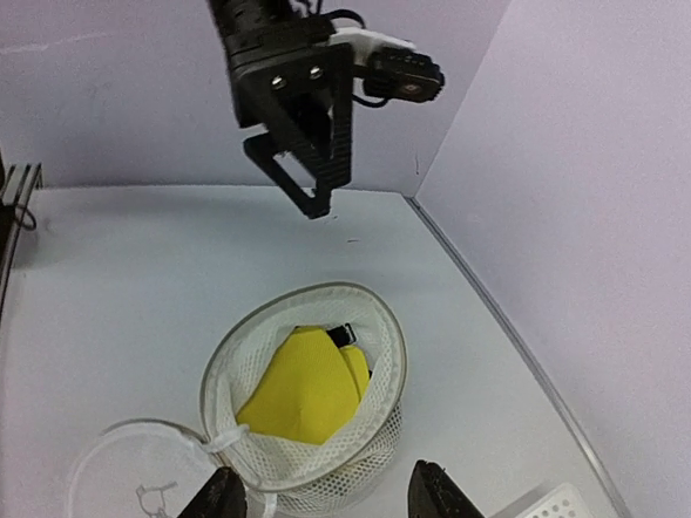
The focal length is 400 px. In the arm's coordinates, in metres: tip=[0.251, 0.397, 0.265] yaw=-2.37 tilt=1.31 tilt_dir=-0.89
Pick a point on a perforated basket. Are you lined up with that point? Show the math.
Perforated basket: pixel (302, 479)
Where the gripper would land if lowered straight down: below the picture
Offset right in the picture ~ 0.039 m
Offset up in the picture ~ 0.072 m
Picture right, in the arm's axes = (cos(yaw), sin(yaw)) = (cos(-2.37), sin(-2.37)) = (-0.717, -0.697)
Picture up, in the arm's axes = (-sin(yaw), cos(yaw)) = (0.697, -0.717)
Move = offset right * picture right + offset up * picture up = 0.039 * (-0.717, -0.697) + 0.072 * (0.697, -0.717) = (0.022, -0.079) m
New position = tip + move = (0.251, 0.397) + (0.022, -0.079) = (0.273, 0.318) m
Distance to move = sqrt(0.022**2 + (-0.079)**2) = 0.082 m
Lined up (within 0.02 m)? 0.082 >= 0.02, so no
